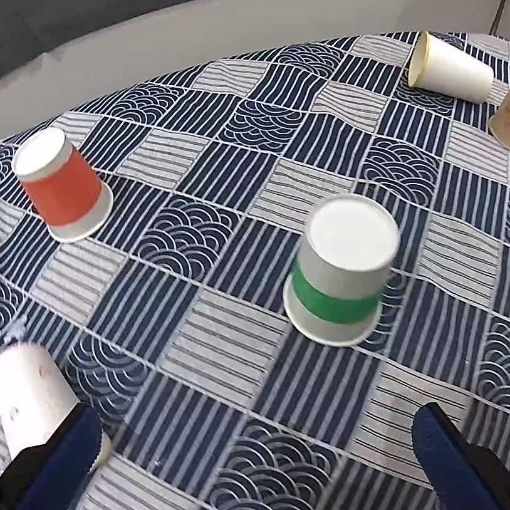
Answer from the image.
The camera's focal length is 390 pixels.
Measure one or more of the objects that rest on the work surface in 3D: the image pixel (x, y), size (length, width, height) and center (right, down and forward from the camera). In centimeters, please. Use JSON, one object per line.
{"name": "white and green cup", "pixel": [334, 288], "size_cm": [6.6, 6.3, 9.0], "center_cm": [5.1, 1.6, 24.5]}

